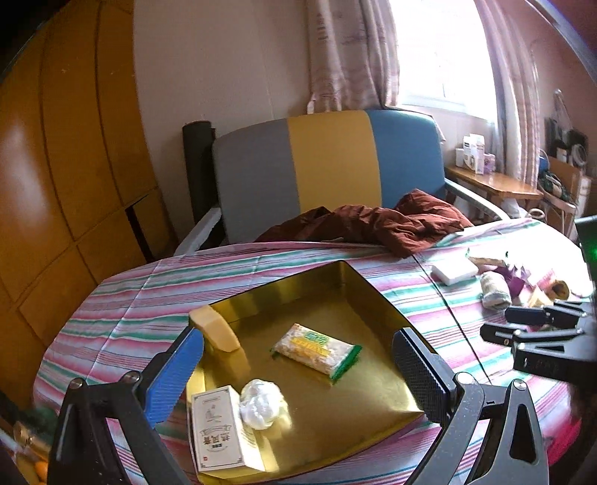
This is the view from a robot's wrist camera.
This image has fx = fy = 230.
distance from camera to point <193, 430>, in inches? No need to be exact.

Maybe 7 in.

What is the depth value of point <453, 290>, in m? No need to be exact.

Roughly 0.34 m from the viewpoint.

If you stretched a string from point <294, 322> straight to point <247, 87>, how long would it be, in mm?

It comes to 1226 mm.

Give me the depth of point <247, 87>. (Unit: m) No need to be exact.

Approximately 0.95 m.

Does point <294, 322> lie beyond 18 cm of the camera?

Yes

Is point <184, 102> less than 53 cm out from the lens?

No

